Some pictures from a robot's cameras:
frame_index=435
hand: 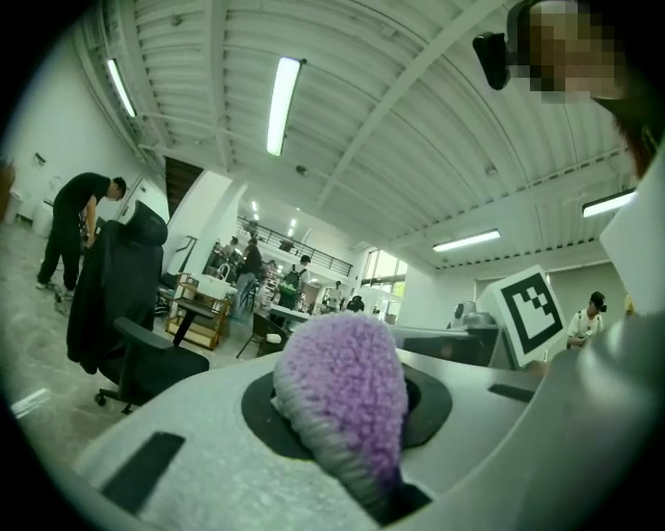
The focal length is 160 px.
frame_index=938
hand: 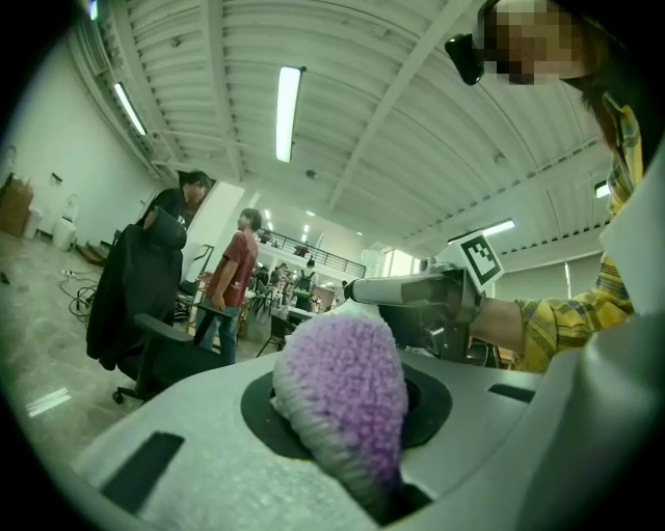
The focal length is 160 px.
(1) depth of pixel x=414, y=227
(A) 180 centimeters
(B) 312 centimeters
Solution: (B) 312 centimeters
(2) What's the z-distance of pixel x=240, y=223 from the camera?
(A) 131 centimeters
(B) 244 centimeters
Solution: (A) 131 centimeters
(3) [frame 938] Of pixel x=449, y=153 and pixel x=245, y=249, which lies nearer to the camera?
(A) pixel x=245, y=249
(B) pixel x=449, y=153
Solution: (A) pixel x=245, y=249
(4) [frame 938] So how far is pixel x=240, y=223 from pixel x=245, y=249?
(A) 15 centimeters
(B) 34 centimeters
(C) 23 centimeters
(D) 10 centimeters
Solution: (B) 34 centimeters
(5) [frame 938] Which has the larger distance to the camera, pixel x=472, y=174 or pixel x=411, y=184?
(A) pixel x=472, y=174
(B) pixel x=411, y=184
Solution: (B) pixel x=411, y=184
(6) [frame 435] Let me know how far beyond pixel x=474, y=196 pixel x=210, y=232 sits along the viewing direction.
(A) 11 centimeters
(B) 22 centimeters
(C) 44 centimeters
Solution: (C) 44 centimeters
